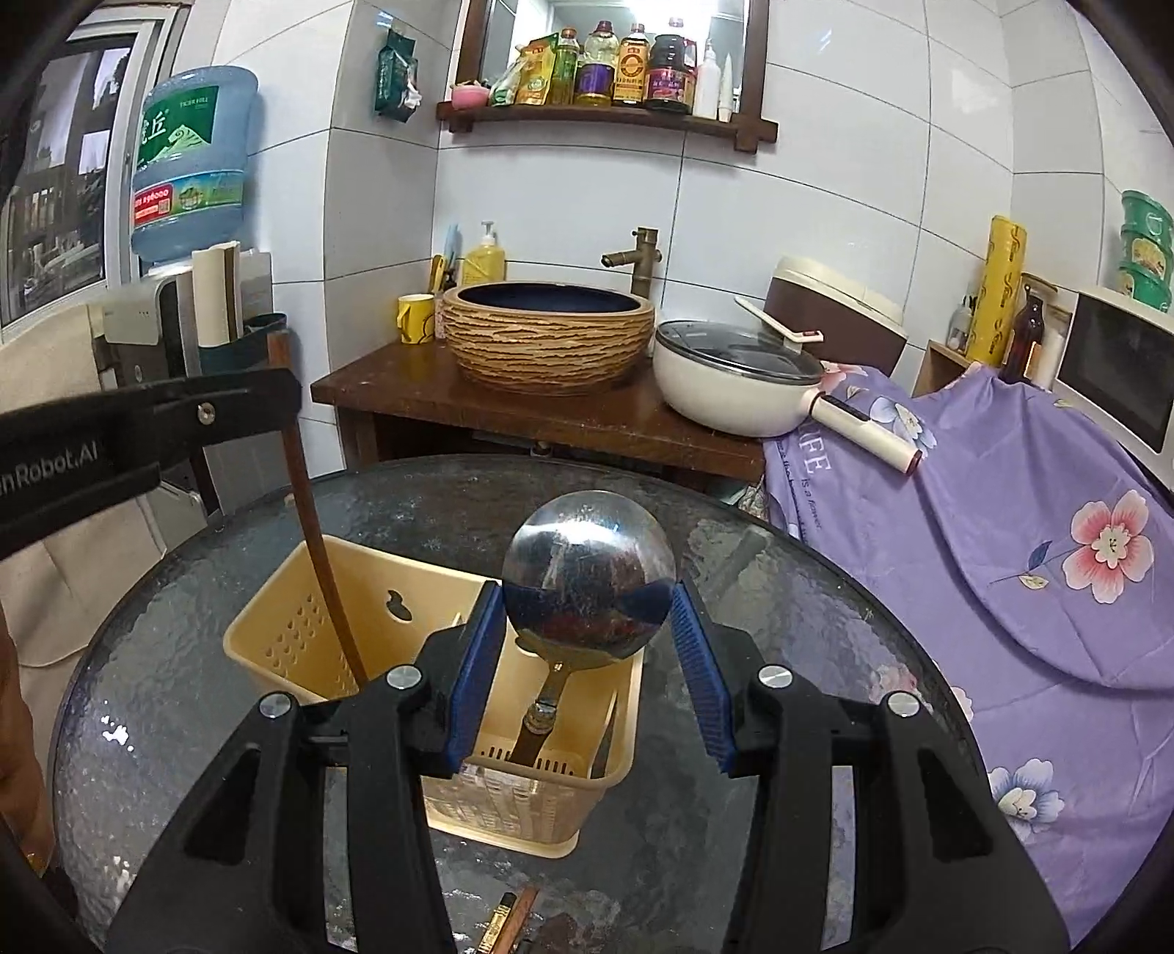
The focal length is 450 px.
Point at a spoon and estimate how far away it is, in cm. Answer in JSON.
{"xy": [588, 574], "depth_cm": 11.1}
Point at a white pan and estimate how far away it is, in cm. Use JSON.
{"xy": [731, 379], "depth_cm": 58.6}
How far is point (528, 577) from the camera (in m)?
0.114
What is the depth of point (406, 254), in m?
0.907
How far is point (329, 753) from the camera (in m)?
0.059
